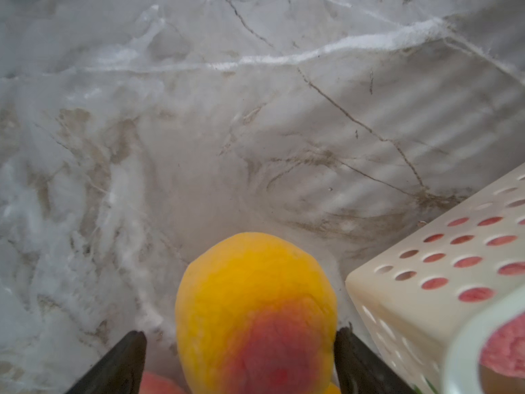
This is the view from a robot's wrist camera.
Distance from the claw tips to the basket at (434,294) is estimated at 0.072 m.
